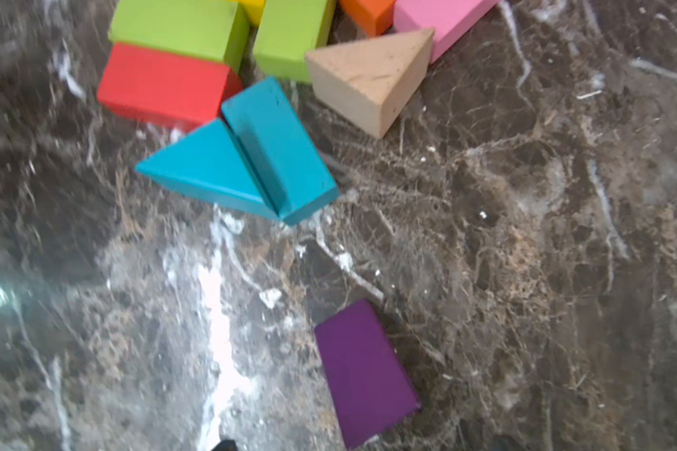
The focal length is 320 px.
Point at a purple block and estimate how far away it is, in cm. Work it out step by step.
Position in the image: (365, 372)
Endpoints: (329, 387), (396, 354)
Size in pixels = sqrt((396 - 329)^2 + (387 - 354)^2) = 75 px
Actual size ≈ 2.8 cm
Distance = focal length * actual size / size in pixels = 320 * 2.8 / 75 = 11.9 cm
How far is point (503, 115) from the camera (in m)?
0.162
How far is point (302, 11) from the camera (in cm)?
15.5
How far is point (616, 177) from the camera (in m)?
0.157
